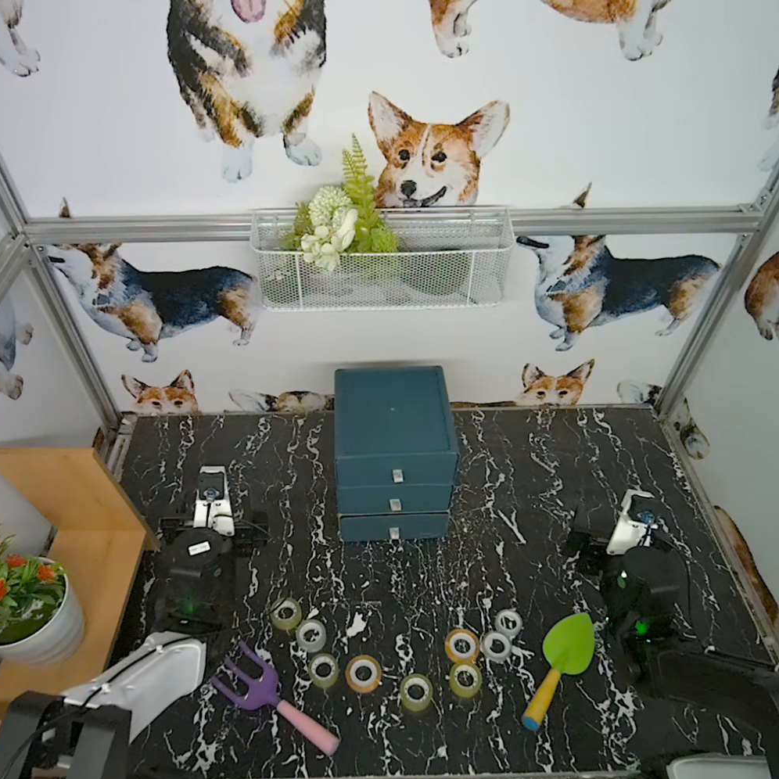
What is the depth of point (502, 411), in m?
1.25
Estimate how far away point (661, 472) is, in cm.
114.0
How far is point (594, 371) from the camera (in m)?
1.22
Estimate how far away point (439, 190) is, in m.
0.93
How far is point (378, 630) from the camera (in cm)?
93.0
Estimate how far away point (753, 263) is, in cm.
99.7
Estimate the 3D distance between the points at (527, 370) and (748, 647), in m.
0.63
